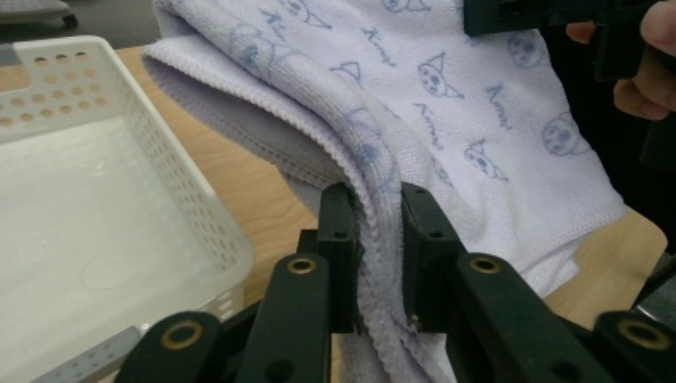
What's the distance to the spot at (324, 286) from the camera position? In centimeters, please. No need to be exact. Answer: 6cm
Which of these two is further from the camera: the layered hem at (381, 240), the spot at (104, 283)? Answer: The spot at (104, 283)
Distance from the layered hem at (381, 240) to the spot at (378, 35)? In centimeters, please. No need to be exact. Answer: 13cm
